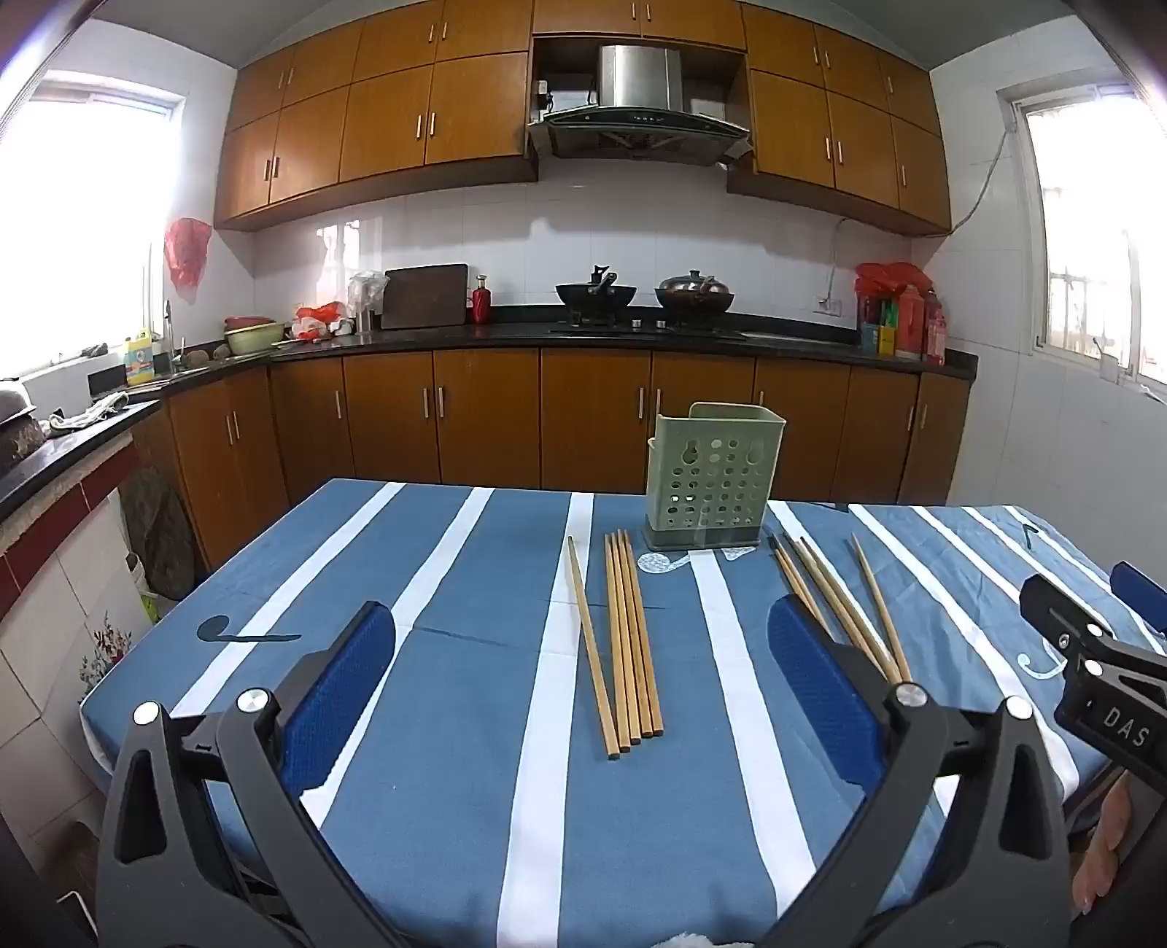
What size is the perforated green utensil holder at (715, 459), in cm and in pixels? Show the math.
Real span ≈ 15.6 cm
Opposite edges: (711, 547), (718, 403)
Apparent span = √((718 - 711)² + (547 - 403)²) = 144 px
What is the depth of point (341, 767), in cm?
20.1
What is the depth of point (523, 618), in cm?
35.8
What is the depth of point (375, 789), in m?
0.192
